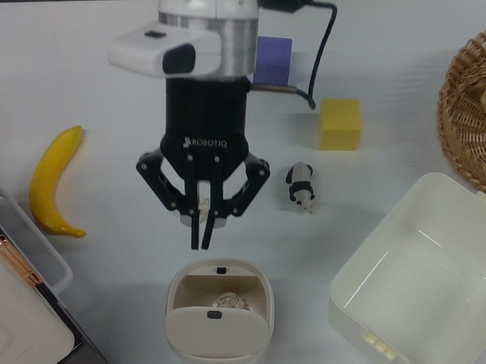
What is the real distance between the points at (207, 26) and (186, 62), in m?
0.035
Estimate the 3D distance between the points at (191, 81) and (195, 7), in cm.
8.2
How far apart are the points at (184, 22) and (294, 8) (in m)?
0.161
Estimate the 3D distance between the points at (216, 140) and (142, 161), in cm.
7.3
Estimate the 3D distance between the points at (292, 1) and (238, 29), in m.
0.125
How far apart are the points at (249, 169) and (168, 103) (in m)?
0.099
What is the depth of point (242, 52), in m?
0.500
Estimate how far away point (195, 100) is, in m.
0.510
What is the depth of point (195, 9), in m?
0.477
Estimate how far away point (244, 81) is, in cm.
54.5
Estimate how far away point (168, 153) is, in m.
0.554
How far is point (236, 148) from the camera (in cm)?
55.3
